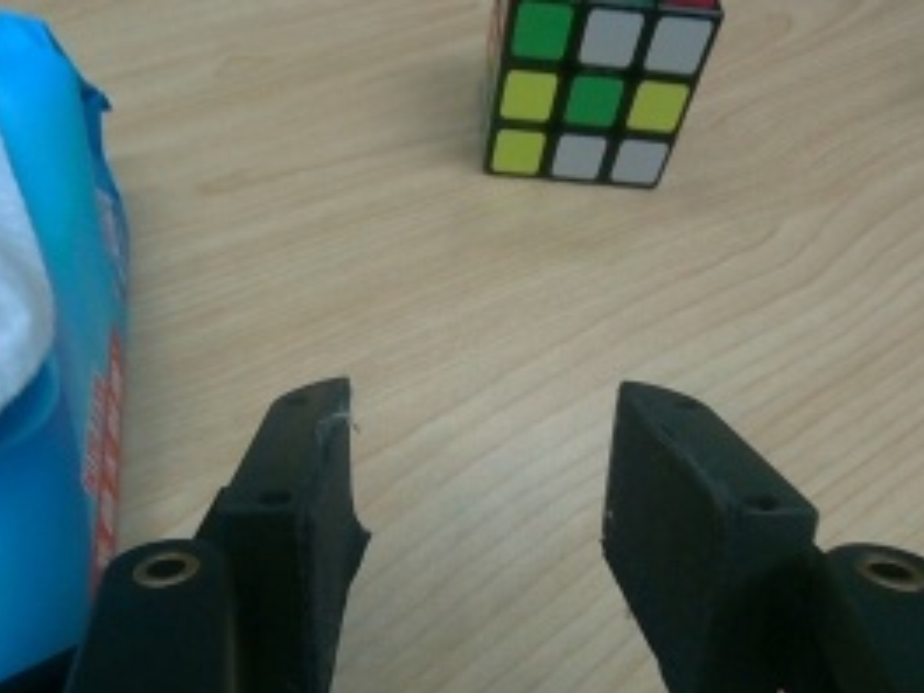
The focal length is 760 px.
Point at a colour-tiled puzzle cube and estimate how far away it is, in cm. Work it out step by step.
Position in the image: (596, 61)
Endpoints: (488, 92), (691, 92)
Size in pixels = 691 - 488 = 203 px
Actual size ~ 5.6 cm
Distance from the camera = focal length * actual size / size in pixels = 760 * 5.6 / 203 = 21.0 cm
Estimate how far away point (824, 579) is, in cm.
6.9
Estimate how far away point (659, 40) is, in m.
0.198
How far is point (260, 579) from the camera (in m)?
0.075
